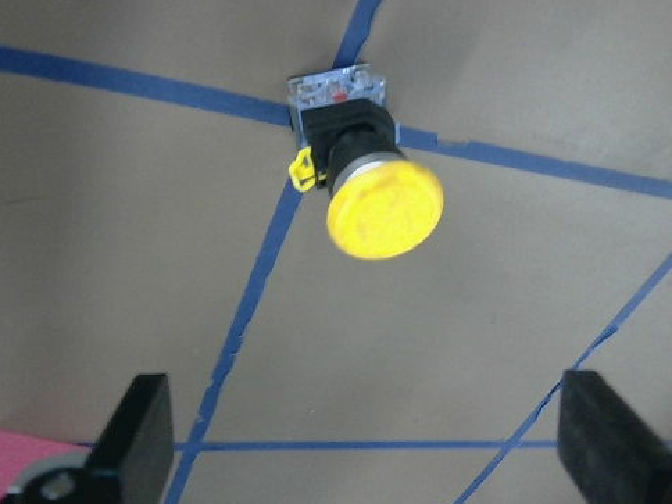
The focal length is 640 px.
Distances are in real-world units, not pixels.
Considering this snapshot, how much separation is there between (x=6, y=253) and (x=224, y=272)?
0.103m

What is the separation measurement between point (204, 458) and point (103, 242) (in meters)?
0.177

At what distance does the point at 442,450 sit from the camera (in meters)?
0.468

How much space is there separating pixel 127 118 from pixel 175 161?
0.029 metres

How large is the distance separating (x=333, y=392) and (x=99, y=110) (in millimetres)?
225

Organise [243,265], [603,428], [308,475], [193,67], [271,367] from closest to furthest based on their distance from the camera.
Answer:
[603,428] → [193,67] → [243,265] → [271,367] → [308,475]

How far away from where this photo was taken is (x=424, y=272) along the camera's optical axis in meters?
0.360

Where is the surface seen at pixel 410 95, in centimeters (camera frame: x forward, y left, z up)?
(29.1, -3.4, 7.2)

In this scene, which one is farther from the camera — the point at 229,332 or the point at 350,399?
the point at 350,399

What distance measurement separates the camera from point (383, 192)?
0.254 meters

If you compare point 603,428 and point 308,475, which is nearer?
point 603,428

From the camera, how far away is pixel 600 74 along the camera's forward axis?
1.019ft

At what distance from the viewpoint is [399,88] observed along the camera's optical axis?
11.31 inches

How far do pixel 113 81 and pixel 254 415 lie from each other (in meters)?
0.226

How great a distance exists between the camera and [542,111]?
31.5 cm

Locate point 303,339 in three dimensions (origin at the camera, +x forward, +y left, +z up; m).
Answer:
(0.369, 0.019, -0.050)

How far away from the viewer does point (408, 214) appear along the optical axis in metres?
0.264

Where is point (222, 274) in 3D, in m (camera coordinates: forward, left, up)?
(0.328, 0.058, -0.011)

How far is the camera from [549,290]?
395mm

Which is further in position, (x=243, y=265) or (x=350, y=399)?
(x=350, y=399)

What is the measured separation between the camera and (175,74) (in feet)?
0.850

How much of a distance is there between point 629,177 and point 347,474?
26.9 cm

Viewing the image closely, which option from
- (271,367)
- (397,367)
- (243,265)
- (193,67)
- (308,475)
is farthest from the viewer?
(308,475)
